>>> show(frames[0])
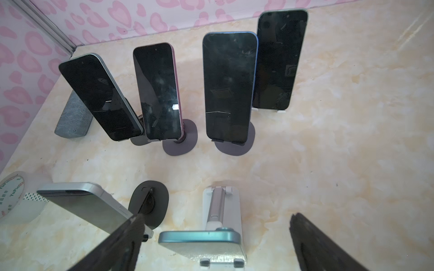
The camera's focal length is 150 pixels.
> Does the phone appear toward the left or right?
left
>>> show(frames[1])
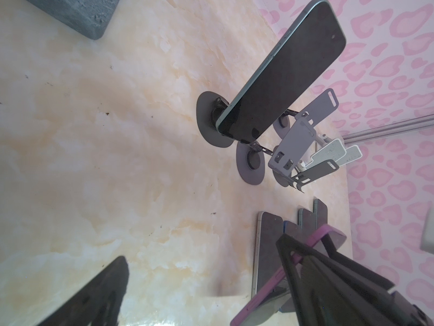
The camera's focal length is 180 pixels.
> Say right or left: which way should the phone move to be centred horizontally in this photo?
left
